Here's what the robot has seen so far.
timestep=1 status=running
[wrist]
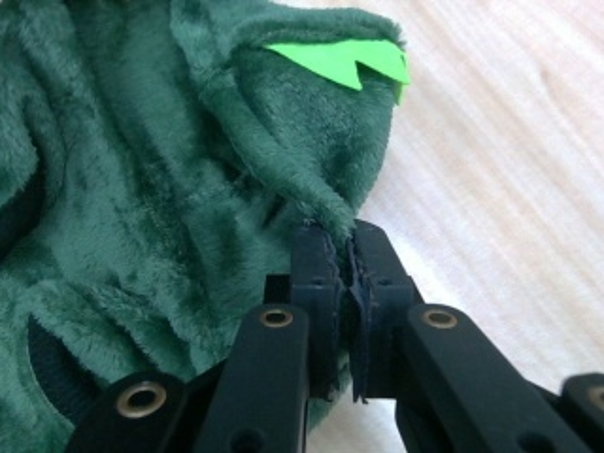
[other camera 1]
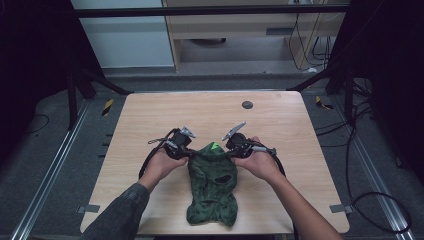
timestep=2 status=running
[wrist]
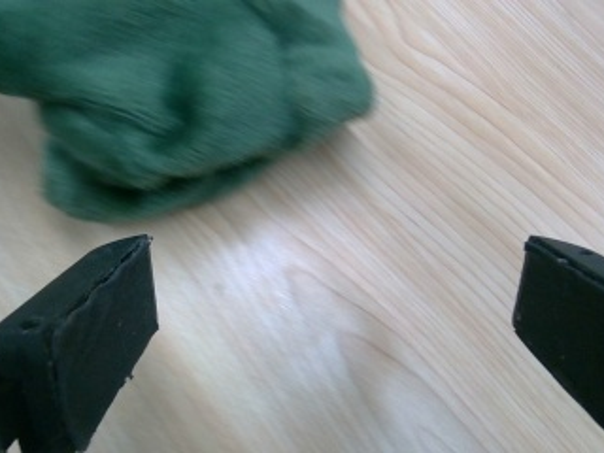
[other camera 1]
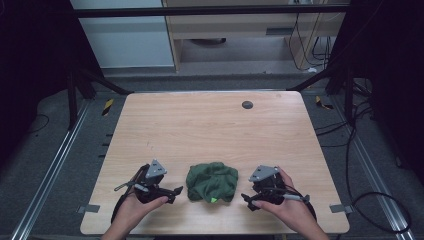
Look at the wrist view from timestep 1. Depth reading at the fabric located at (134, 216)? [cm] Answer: It's about 11.9 cm away.
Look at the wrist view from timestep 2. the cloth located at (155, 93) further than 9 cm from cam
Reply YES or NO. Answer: YES
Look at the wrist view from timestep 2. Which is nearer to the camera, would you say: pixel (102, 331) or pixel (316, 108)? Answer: Looks like pixel (102, 331).
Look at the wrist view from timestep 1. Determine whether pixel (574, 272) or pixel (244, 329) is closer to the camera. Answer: Pixel (244, 329), it seems.
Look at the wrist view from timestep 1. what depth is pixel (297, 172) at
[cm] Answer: The depth is 8.7 cm.
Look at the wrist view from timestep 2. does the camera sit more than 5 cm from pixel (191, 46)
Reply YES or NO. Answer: YES
